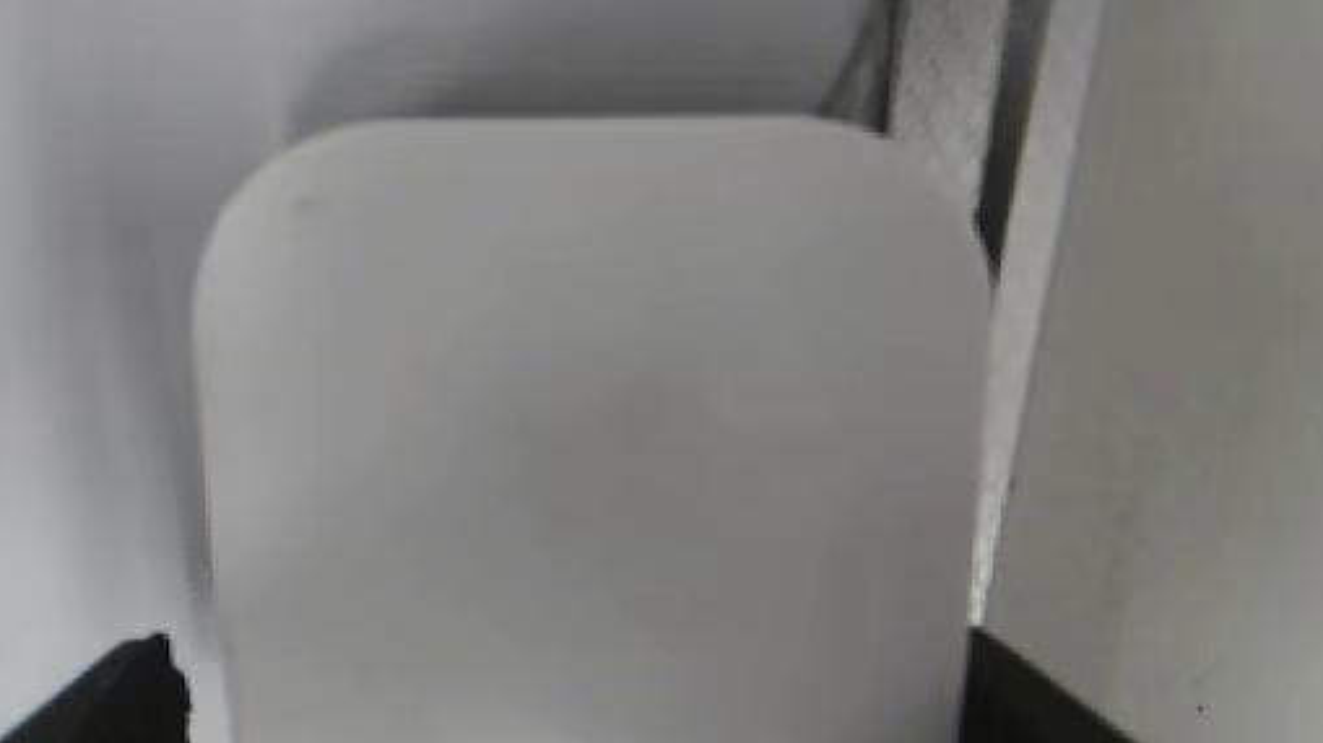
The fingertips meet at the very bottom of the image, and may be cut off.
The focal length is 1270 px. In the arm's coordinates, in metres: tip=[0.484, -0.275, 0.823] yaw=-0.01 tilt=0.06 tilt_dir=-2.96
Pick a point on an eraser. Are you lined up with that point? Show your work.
Eraser: at (578, 575)
Where the gripper would land: (544, 716)
Gap right in the picture ≈ 0.004 m
Gap up in the picture ≈ 0.022 m
Picture right, in the arm's axes = (cos(yaw), sin(yaw)) = (cos(-0.01), sin(-0.01)) = (1.000, -0.010)
Picture up, in the arm's axes = (-sin(yaw), cos(yaw)) = (0.010, 1.000)
Move = gap right * picture right + gap up * picture up = 0.004 * (1.000, -0.010) + 0.022 * (0.010, 1.000) = (0.004, 0.022) m
New position = tip + move = (0.484, -0.275) + (0.004, 0.022) = (0.488, -0.253) m
Distance to move = sqrt(0.004^2 + 0.022^2) = 0.022 m
Lined up (within 0.02 m)? 0.022 >= 0.02, so no
